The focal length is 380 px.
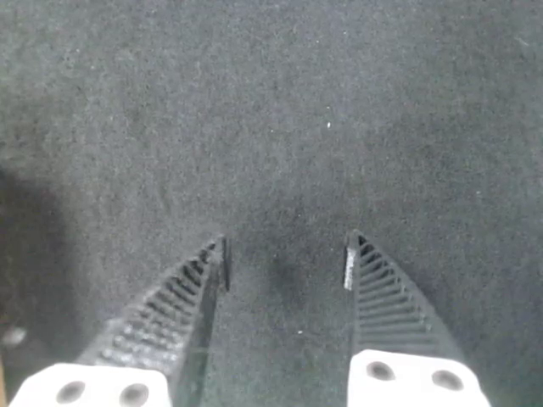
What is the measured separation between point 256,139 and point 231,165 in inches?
0.55

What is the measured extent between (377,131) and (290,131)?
33 mm

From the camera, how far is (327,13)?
0.15 metres

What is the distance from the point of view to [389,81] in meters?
0.15

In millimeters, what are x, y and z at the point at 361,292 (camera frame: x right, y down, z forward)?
(24, 24, 99)

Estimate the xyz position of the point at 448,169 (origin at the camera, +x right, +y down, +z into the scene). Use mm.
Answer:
(68, -11, 144)

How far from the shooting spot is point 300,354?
0.14m

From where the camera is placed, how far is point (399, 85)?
0.15m

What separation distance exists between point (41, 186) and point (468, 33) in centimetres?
17.3

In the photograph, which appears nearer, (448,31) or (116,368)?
(116,368)

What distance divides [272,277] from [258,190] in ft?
0.11

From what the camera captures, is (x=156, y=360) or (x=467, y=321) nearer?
(x=156, y=360)

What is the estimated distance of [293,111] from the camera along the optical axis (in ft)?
0.48

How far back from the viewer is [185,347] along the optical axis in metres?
0.08

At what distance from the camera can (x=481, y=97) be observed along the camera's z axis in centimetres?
14.5

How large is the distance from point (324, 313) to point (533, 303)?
0.08 metres

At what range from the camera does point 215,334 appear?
142 mm

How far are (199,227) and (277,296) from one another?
0.04m

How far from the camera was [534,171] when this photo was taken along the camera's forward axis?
0.14m

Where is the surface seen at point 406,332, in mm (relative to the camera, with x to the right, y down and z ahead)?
(31, 29, 85)
